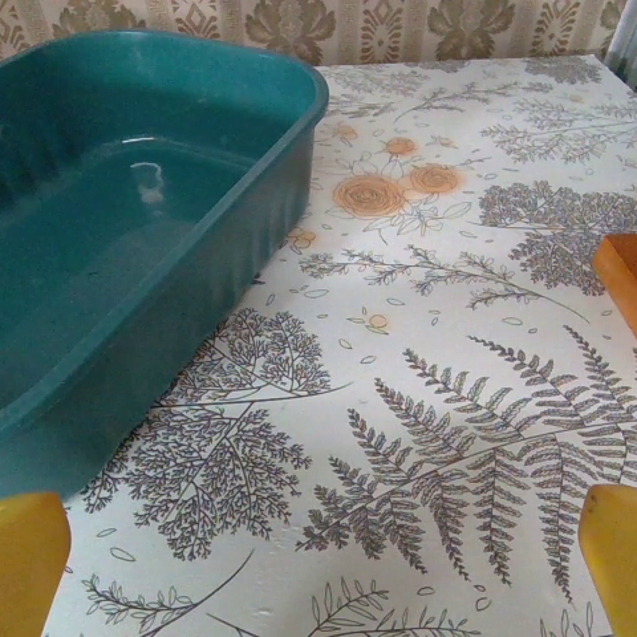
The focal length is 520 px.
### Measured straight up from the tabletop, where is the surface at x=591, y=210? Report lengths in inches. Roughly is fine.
0 in

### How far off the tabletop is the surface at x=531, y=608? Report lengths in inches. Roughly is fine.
0 in

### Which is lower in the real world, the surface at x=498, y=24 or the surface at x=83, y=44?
The surface at x=498, y=24

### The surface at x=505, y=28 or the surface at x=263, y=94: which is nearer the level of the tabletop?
The surface at x=505, y=28

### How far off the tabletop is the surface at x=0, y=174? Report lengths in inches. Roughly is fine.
1 in

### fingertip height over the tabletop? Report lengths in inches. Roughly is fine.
3 in

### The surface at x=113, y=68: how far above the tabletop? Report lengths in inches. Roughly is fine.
2 in

